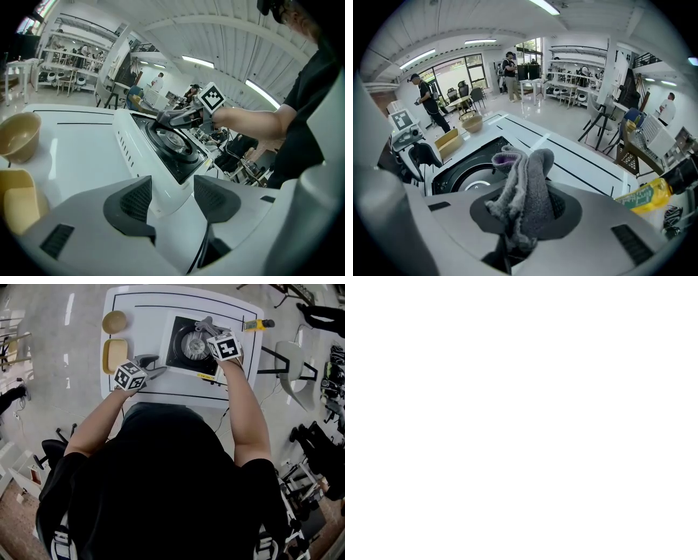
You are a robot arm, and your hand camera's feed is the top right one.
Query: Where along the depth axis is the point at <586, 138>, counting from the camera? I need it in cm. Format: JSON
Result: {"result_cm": 139.9}
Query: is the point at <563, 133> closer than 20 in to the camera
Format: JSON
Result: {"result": false}
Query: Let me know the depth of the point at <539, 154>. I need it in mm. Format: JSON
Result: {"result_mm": 95}
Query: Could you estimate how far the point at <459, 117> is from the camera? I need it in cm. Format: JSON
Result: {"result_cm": 245.1}
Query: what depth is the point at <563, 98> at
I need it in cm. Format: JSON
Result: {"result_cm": 264.7}
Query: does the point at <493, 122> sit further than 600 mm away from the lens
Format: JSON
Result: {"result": false}
